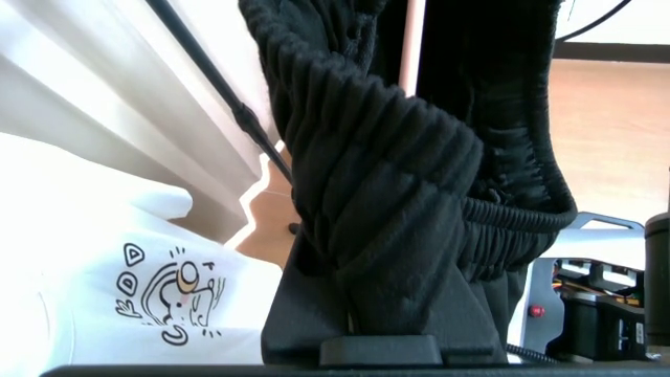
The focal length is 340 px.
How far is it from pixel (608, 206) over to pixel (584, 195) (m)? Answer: 0.077 meters.
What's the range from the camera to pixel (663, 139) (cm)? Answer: 116.5 centimeters.
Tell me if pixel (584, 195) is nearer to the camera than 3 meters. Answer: Yes.
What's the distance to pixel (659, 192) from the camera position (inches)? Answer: 43.7 inches.
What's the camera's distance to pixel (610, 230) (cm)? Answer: 88.4 centimeters.
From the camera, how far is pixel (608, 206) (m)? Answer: 1.134 meters.
